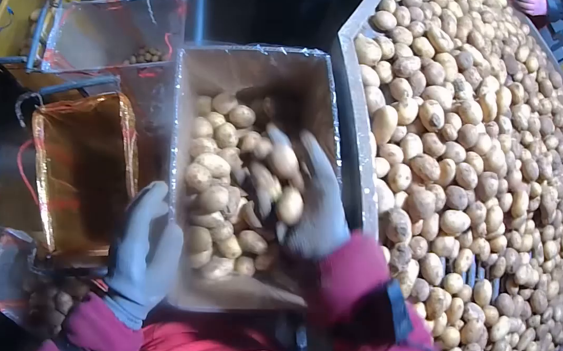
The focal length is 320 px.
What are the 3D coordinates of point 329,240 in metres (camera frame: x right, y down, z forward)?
(0.054, 0.070, 0.345)

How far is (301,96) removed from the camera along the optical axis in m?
0.598

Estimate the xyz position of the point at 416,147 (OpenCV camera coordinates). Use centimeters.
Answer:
(22.9, -4.4, 50.7)

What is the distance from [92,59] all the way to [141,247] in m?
0.696

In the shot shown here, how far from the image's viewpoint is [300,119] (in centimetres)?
65.1

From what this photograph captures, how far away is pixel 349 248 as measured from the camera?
0.332m

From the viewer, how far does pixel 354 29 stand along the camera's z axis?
50.6 centimetres

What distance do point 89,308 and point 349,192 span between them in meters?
0.372

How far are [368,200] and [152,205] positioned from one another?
29.3 cm

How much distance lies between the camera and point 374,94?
50.1cm

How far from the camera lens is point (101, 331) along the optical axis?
0.893 feet

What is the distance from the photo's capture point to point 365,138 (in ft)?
1.541

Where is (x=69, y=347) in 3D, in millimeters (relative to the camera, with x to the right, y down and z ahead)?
(-217, 196, 261)

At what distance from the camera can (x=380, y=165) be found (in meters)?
0.478

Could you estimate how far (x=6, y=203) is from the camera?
941mm

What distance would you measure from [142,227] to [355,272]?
9.01 inches

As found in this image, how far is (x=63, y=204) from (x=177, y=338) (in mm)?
360
